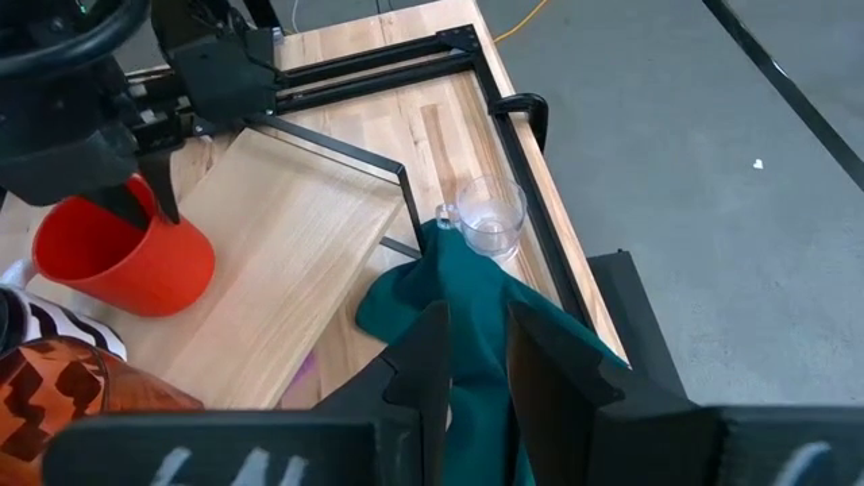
axial distance tip to the red cup	18.0 cm
L/R of the red cup w.r.t. gripper	Left
